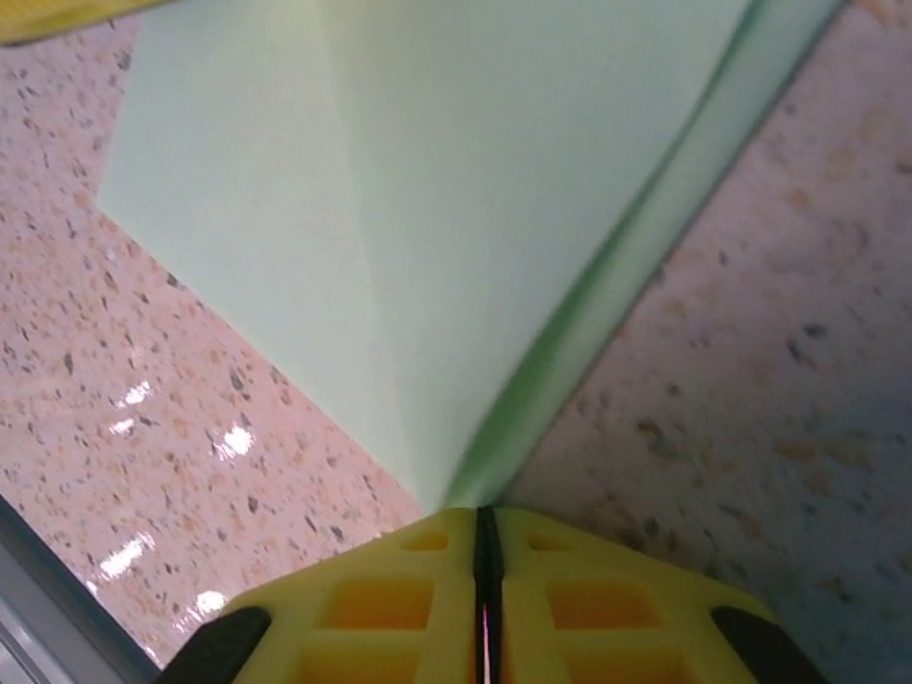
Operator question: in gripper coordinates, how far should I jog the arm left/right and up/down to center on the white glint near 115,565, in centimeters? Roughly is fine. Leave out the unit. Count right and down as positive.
(-9, 6)

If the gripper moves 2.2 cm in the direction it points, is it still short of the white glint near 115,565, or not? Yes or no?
yes

